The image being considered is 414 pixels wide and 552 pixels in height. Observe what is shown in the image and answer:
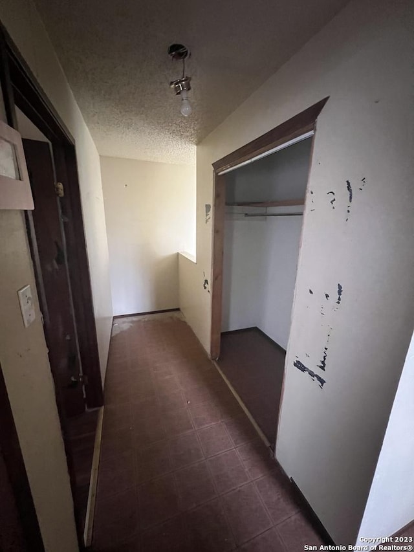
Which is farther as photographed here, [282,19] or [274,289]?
[274,289]

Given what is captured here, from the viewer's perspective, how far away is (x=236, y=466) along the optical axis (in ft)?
4.53

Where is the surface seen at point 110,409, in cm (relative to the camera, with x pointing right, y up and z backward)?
(-80, -111, -177)

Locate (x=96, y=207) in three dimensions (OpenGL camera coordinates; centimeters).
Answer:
(-115, 71, -222)

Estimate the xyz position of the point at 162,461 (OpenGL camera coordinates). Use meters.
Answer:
(-0.29, -1.21, -1.39)

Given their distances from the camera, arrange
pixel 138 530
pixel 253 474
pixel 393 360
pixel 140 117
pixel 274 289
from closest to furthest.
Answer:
1. pixel 393 360
2. pixel 138 530
3. pixel 253 474
4. pixel 140 117
5. pixel 274 289

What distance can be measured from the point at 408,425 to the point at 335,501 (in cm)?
54

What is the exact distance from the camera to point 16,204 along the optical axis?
576 millimetres

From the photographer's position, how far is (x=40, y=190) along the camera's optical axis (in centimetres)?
133

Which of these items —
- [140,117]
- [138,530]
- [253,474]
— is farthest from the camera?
[140,117]

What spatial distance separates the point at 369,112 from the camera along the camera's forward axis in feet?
2.45

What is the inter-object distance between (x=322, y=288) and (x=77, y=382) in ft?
6.17

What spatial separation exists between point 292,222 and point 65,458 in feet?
8.21

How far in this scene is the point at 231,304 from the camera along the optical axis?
115 inches

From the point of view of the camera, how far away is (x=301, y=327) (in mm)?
1126

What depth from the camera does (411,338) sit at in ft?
2.24

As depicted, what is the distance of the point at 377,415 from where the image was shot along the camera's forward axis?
31.2 inches

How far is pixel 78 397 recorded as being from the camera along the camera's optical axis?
171 centimetres

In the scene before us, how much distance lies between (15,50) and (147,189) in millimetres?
2501

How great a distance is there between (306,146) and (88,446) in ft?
9.73

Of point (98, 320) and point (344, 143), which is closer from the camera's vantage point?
point (344, 143)

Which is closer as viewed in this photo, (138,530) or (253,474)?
(138,530)

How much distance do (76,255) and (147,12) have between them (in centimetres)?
131
